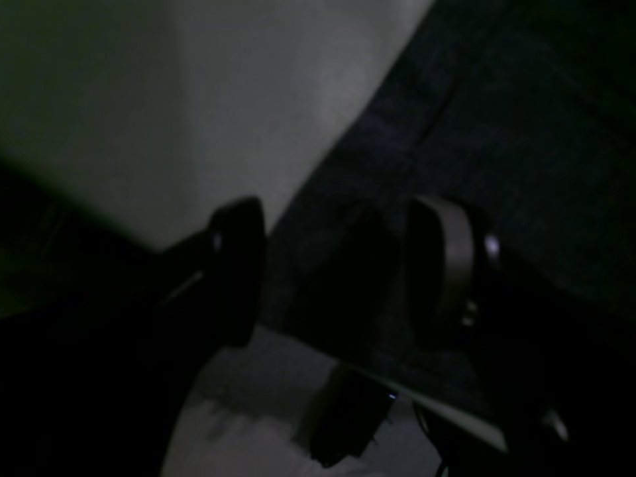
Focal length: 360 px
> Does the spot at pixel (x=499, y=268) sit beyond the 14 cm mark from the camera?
no
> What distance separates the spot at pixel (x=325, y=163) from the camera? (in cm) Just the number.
12.8
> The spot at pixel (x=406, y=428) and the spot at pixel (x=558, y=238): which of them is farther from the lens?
spot at pixel (x=406, y=428)
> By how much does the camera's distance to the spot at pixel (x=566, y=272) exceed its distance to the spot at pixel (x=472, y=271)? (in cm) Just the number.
6.0
